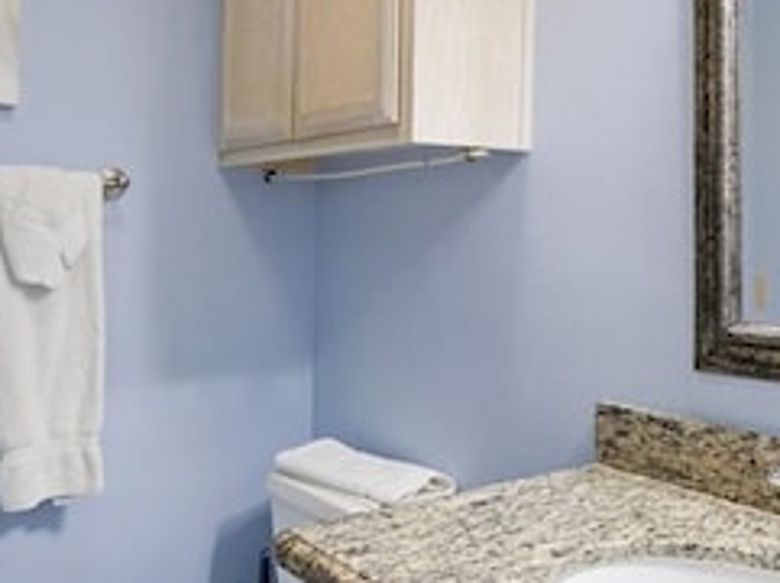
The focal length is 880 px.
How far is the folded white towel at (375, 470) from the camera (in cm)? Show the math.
Endpoints: (289, 447), (442, 492)
Real size ≈ 32.6 cm
Size in pixels = sqrt((442 - 289)^2 + (492 - 447)^2) = 159 px
Distance = focal length * real size / size in pixels = 880 * 32.6 / 159 = 180.4 cm
